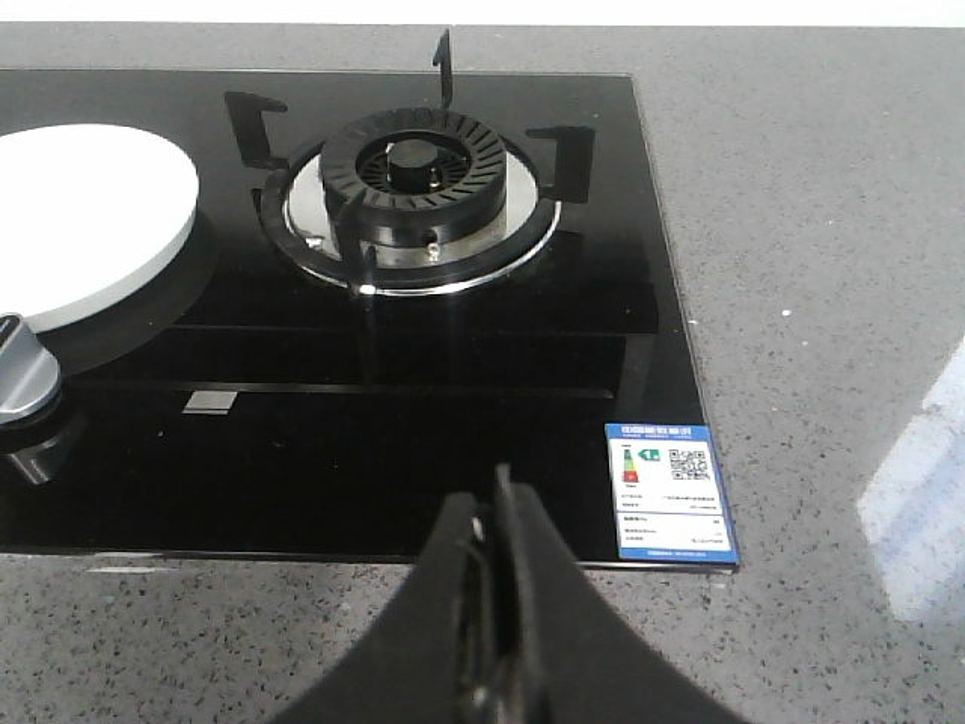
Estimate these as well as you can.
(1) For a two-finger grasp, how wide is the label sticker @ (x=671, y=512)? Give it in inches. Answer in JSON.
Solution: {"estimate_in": 1.8}
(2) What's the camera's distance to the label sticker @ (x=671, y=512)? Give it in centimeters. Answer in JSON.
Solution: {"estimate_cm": 30.7}
